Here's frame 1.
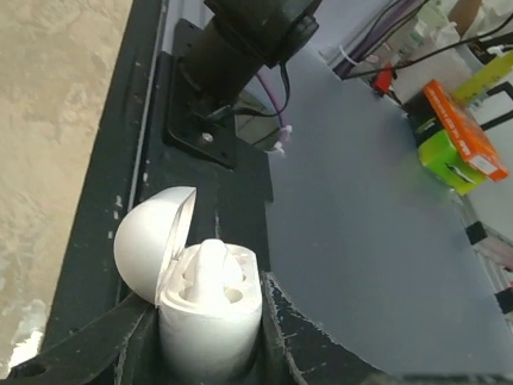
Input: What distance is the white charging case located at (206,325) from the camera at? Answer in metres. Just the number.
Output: 0.097
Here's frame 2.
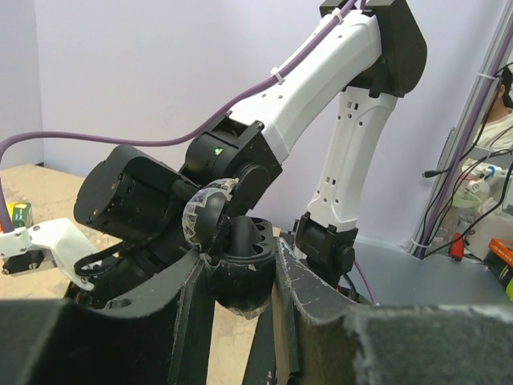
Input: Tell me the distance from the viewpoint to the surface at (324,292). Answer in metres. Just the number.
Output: 0.083
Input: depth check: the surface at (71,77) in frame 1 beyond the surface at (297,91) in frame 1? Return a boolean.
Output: false
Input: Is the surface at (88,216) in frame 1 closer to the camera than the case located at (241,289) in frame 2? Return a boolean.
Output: false
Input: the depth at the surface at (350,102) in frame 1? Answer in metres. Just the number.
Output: 0.710
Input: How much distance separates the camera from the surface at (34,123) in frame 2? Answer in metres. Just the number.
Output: 0.822
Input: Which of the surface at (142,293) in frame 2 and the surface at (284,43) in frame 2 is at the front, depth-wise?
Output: surface at (142,293) in frame 2
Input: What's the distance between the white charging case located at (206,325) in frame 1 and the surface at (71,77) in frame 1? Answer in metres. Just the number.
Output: 0.309
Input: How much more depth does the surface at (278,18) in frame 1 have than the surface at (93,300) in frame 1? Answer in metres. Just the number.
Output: 0.098
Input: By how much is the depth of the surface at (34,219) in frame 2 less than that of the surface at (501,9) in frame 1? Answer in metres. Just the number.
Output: 0.191
